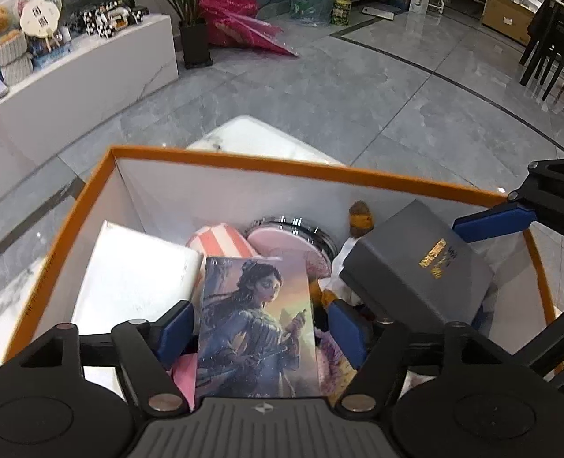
Input: For my depth test, please say which of the spot at [473, 150] and the spot at [356, 80] is the farther object.
Output: the spot at [356, 80]
Input: For this photo, is the spot at [367, 162] or the spot at [237, 417] closer to the camera?
Output: the spot at [237, 417]
Input: Compute the depth of the spot at [93, 10] in camera coordinates. I need it in cm.
Output: approx. 92.0 cm
Input: Which of these two is further from the camera: the spot at [5, 299], the spot at [216, 320]?
Output: the spot at [5, 299]
Input: How long would a straight line from the spot at [473, 150] to the spot at [93, 10] be in cm?
Output: approx. 157.4 cm
